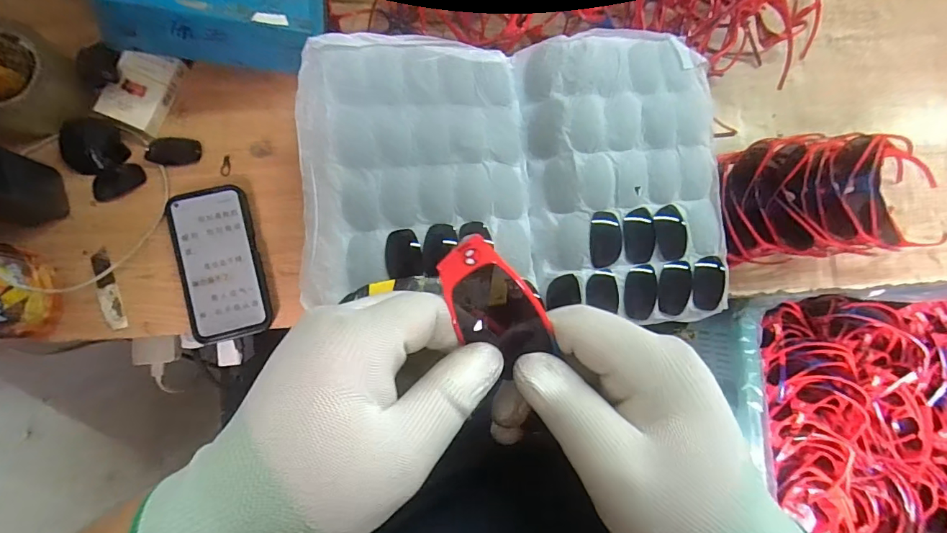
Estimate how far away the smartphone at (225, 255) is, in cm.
48.3
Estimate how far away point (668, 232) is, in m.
0.445
